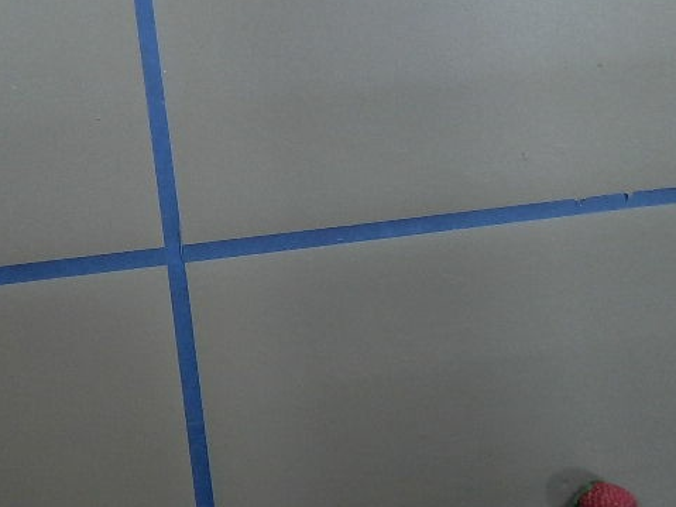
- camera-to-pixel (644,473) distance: 0.396 m
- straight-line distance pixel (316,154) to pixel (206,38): 0.089 m
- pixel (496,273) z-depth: 0.387 m
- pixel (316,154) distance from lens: 0.373 m
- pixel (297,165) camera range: 0.371 m
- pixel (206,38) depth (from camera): 0.366 m
